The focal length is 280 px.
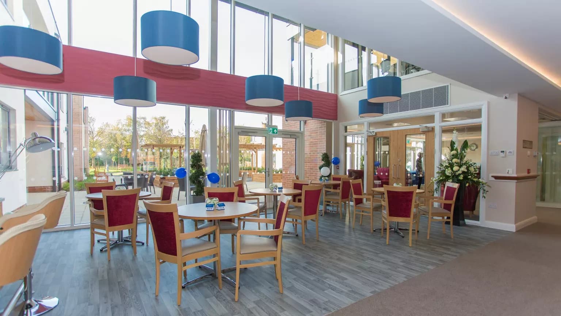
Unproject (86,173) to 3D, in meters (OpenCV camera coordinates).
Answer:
(-4.07, 0.32, 5.89)

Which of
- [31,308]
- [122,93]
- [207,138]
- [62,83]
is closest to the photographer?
[31,308]

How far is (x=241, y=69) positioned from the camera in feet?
24.7

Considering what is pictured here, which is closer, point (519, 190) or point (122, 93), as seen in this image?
point (122, 93)

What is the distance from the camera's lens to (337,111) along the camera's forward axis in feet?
30.5

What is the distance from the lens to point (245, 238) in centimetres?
328

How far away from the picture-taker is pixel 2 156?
16.4 feet

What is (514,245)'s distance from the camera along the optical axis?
475cm

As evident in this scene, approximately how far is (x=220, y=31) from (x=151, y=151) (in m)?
3.49

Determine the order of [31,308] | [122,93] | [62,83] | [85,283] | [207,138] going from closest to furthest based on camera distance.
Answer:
[31,308] → [85,283] → [122,93] → [62,83] → [207,138]

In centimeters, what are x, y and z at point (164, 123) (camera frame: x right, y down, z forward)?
(-273, -82, 664)

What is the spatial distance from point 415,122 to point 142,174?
6.80 metres

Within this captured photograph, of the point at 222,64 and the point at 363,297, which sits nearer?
the point at 363,297

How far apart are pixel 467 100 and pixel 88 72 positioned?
26.1 feet

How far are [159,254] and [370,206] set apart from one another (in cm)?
393

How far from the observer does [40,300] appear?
278cm

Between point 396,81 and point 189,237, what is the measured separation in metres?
4.06

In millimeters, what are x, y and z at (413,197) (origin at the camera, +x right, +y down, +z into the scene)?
(2154, 641, 4559)

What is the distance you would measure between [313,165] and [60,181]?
21.6 ft

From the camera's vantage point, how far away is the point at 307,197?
470 cm

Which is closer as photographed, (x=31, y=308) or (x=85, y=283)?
(x=31, y=308)

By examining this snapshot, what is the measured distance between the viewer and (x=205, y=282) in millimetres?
3264

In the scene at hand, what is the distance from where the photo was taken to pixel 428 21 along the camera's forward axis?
2803 millimetres
